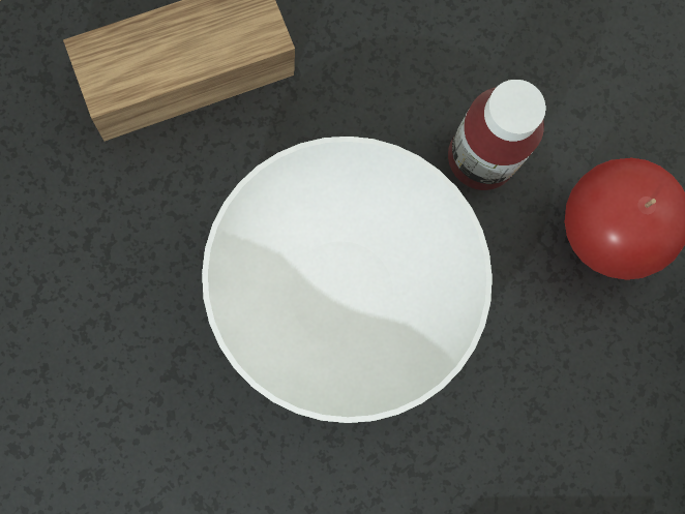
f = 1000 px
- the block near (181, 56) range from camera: 57 cm
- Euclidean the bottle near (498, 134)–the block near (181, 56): 19 cm
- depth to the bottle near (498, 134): 53 cm
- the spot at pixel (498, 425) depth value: 58 cm
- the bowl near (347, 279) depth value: 59 cm
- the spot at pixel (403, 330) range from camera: 58 cm
